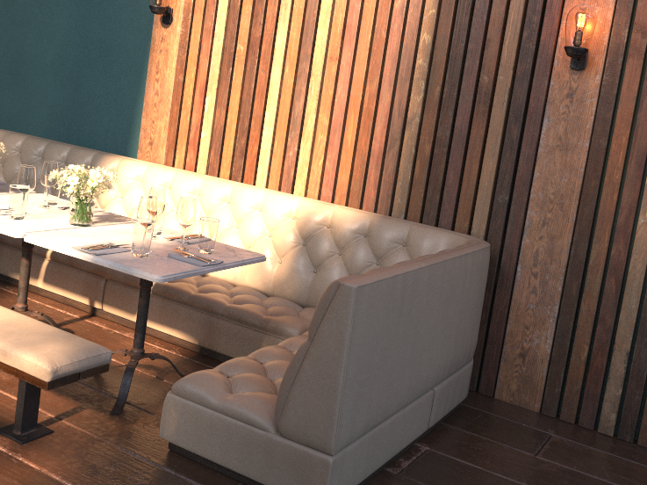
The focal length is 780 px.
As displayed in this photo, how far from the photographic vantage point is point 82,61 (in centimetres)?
566

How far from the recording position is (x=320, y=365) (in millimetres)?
2731

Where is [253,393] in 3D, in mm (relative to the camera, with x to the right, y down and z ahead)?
(-268, 572, 3023)

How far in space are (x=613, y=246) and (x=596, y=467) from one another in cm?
106

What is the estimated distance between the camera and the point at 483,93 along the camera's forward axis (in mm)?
4121

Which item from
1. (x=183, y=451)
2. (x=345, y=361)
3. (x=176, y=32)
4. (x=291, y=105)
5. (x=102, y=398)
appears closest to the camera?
(x=345, y=361)

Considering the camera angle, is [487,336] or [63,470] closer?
[63,470]

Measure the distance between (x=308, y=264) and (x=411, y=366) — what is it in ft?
4.43

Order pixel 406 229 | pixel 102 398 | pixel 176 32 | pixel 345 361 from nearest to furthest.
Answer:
pixel 345 361
pixel 102 398
pixel 406 229
pixel 176 32

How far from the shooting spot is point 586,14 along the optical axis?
3.67 metres

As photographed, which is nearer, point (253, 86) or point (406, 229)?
point (406, 229)

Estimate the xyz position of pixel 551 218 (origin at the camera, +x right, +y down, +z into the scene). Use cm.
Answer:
(118, -13, 402)

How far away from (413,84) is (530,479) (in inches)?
84.4

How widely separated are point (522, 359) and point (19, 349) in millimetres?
2525

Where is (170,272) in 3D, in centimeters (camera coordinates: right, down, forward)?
(-62, 12, 318)

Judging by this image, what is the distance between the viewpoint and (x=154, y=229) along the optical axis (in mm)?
3841

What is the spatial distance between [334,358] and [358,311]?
0.60 ft

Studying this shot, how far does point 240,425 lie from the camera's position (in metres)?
2.92

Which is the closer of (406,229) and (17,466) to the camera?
(17,466)

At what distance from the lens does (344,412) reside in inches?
108

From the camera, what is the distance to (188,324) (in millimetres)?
4244

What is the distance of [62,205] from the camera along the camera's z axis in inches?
168

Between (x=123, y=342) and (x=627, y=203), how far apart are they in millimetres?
2722
